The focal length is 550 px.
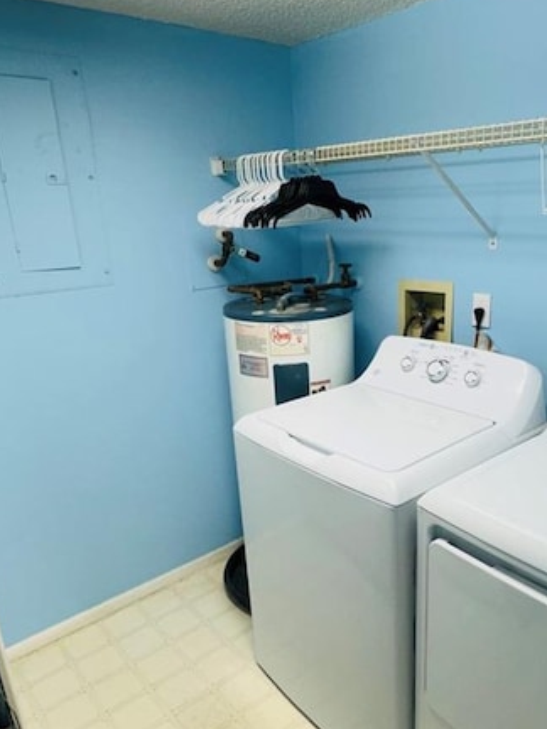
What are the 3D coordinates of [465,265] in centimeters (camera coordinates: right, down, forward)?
(71, -36, 197)

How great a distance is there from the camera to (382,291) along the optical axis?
7.59 feet

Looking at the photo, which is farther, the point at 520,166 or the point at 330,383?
the point at 330,383

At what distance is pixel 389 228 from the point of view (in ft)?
7.32

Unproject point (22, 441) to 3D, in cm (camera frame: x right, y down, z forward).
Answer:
(-89, 29, 214)

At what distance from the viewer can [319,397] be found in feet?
6.26

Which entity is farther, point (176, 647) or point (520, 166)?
point (176, 647)

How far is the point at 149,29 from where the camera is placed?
219 cm

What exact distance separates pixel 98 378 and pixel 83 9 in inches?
50.7

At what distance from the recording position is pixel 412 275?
85.1 inches

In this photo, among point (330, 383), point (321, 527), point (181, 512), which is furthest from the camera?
point (181, 512)

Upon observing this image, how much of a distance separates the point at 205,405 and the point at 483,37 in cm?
177

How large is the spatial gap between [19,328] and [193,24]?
51.7 inches

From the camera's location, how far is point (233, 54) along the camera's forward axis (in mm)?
2391

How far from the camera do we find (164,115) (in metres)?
2.26

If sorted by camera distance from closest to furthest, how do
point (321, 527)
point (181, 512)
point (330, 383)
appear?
point (321, 527), point (330, 383), point (181, 512)

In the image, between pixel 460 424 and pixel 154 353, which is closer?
pixel 460 424

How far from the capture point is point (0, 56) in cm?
195

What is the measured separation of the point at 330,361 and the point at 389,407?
426mm

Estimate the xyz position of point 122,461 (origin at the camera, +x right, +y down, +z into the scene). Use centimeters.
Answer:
(-61, 42, 237)

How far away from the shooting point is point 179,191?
2340 mm

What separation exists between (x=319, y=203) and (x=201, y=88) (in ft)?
2.57

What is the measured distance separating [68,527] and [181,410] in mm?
640
